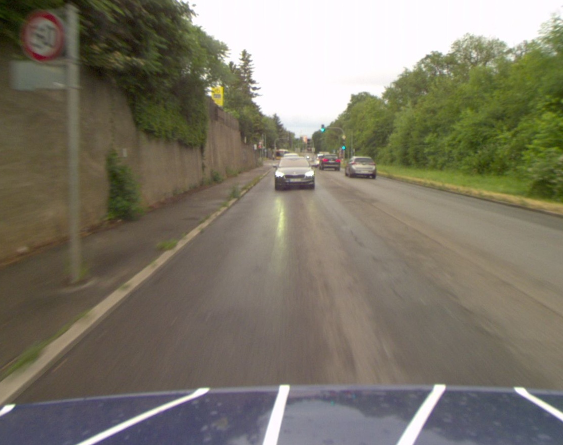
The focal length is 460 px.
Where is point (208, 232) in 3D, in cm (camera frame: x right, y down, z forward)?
(-157, 18, 1004)

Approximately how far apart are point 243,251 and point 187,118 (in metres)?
11.1

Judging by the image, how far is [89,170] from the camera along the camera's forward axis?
9.38 m

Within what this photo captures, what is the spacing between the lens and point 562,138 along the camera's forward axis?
15488 millimetres

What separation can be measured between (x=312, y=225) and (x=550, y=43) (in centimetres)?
1589

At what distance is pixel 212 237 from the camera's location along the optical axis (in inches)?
381

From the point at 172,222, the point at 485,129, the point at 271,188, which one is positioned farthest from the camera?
the point at 485,129

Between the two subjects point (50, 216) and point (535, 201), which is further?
point (535, 201)

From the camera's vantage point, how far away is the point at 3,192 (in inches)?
260

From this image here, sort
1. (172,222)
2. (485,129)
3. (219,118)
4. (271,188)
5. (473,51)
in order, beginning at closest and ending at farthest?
(172,222), (271,188), (485,129), (219,118), (473,51)

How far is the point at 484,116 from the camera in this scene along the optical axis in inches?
1017

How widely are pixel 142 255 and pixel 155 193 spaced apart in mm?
6620

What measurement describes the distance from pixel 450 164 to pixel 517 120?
697cm

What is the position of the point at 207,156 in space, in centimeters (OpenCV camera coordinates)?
(-363, -334, 2238)

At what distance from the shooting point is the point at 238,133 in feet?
122

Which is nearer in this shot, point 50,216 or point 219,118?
point 50,216

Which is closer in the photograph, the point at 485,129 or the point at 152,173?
the point at 152,173

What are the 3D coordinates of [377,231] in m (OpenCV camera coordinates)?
(1.94, 0.13, 9.38)

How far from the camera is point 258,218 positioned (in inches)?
476

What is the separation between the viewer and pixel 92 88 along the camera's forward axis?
31.3 ft

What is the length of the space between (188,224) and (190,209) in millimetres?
2714

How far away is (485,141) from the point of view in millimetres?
25430

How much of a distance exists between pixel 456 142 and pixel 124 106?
24.0 metres
